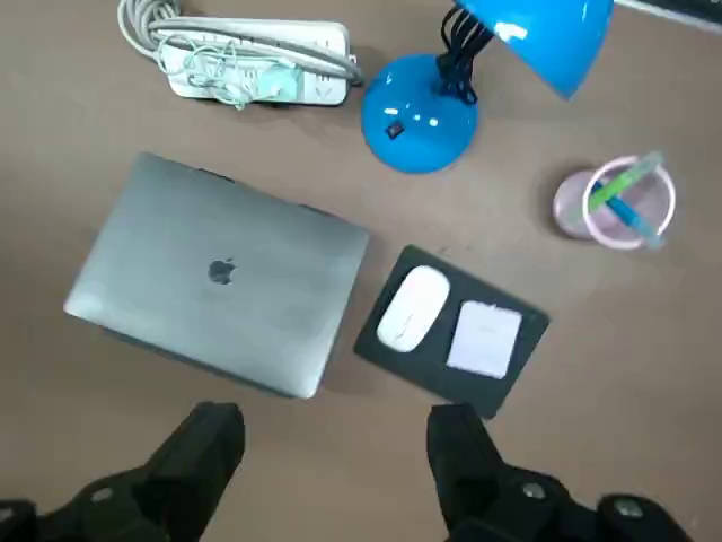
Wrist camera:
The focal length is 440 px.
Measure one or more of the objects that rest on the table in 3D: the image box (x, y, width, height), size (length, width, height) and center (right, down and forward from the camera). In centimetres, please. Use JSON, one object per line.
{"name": "silver laptop", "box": [64, 154, 305, 243], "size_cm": [29.8, 20.0, 9.4], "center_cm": [-16.1, -0.1, 52.8]}

